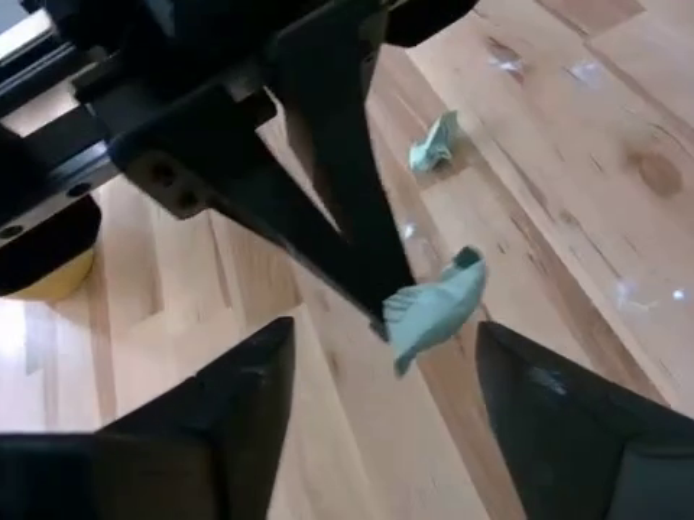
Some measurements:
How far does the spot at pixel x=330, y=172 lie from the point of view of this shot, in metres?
0.114 m, roughly.
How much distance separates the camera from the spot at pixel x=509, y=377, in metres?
I'd estimate 0.090 m.
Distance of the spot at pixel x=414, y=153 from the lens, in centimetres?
Estimated at 28.7 cm.
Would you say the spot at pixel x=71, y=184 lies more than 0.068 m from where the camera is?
yes
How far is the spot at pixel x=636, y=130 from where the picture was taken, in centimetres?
Depth: 25.0 cm.
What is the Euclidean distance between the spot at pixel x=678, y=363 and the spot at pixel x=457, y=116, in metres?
0.183 m
